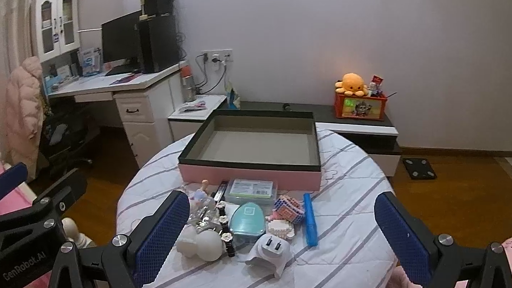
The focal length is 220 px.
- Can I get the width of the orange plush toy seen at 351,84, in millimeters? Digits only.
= 196
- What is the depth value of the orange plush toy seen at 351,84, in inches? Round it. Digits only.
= 51
